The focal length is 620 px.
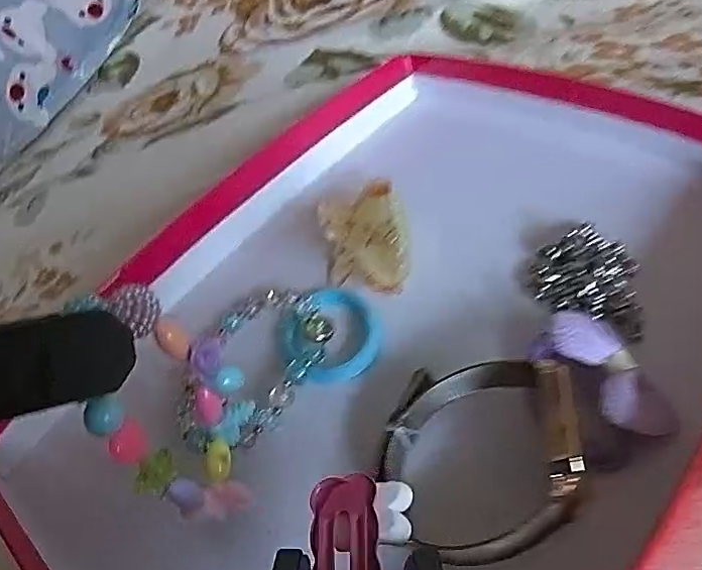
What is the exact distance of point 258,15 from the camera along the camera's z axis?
0.535m

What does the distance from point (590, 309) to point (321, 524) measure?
4.75 inches

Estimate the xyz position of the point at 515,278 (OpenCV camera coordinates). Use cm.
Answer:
(5.9, -0.3, 22.0)

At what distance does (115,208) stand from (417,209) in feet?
0.744

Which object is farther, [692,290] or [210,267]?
[210,267]

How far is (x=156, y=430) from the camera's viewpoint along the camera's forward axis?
21.4 cm

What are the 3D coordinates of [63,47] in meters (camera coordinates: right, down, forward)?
(-0.298, -0.265, 0.579)

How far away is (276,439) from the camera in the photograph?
7.73 inches

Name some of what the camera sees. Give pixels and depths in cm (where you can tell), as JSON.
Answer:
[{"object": "pink-rimmed white box", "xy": [238, 191], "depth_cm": 27.3}, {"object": "bangle", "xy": [490, 463]}, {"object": "yellow clip", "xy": [369, 236], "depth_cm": 22.5}, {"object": "colourful bead bracelet", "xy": [191, 422]}, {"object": "purple charm", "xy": [597, 352], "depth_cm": 16.9}, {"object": "blue ring", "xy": [334, 337]}]

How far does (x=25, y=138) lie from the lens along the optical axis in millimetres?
577

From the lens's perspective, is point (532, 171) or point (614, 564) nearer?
point (614, 564)

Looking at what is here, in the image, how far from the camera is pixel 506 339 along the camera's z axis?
202mm

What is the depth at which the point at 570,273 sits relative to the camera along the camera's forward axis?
0.681 ft

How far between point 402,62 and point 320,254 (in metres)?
0.132

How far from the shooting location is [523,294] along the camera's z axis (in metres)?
0.214

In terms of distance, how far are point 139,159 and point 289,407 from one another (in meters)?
0.304

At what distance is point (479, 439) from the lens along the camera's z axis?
0.574 ft

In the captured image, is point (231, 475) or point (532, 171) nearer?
point (231, 475)
